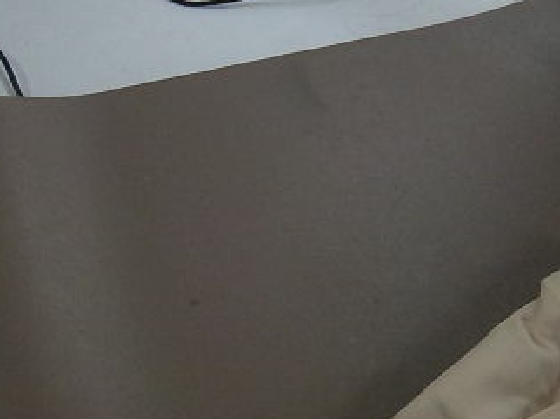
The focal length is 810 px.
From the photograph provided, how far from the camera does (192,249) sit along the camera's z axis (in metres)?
0.325

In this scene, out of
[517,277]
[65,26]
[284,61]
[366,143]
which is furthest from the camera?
[65,26]

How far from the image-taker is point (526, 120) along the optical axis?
379mm

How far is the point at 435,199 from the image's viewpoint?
1.150 ft

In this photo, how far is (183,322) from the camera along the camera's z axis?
1.004 feet

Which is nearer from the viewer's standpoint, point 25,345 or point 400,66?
point 25,345

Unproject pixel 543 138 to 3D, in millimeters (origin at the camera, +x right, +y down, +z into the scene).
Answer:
(115, -31, 374)

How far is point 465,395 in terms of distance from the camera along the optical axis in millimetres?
287

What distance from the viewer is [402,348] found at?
1.017ft

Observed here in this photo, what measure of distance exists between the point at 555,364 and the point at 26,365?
19.4 centimetres

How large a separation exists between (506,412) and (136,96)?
8.12 inches

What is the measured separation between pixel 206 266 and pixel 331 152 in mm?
80

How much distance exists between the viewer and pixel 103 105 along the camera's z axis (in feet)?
1.196

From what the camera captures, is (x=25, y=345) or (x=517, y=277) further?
(x=517, y=277)

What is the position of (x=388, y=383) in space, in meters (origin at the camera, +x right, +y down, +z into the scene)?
(0.040, 0.065, 0.301)

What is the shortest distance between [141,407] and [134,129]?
0.131m

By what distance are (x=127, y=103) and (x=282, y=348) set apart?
0.137 meters

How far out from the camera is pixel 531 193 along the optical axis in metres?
0.356

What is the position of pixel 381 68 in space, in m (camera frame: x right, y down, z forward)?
(0.047, -0.065, 0.390)

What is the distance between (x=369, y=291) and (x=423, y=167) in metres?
0.067

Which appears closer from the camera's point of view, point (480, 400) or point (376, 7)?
point (480, 400)

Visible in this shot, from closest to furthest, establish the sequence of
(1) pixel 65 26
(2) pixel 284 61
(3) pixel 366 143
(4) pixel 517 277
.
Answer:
(4) pixel 517 277
(3) pixel 366 143
(2) pixel 284 61
(1) pixel 65 26

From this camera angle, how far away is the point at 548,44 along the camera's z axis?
1.333ft
